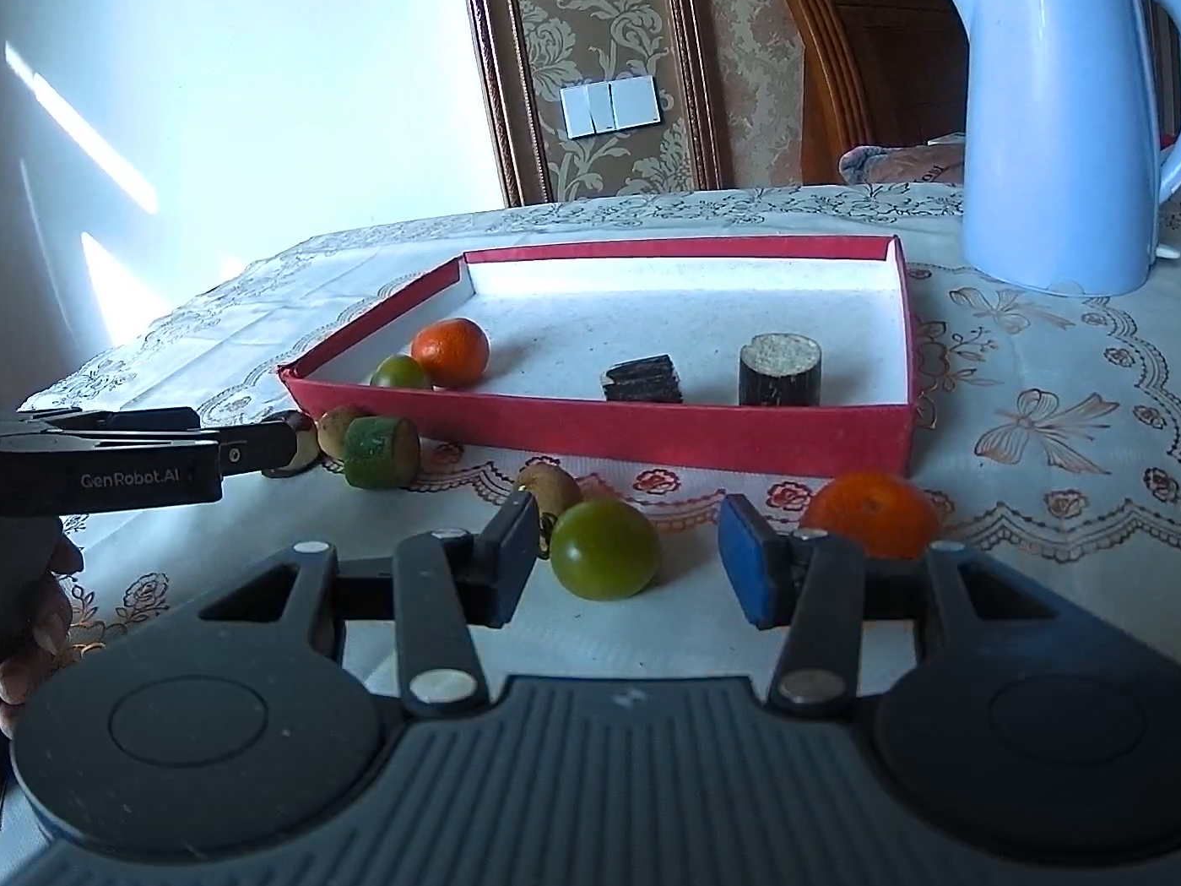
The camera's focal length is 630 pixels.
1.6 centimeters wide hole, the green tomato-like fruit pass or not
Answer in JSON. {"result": false}
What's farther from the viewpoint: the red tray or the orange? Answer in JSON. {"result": "red tray"}
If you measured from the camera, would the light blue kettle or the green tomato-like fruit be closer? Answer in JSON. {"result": "green tomato-like fruit"}
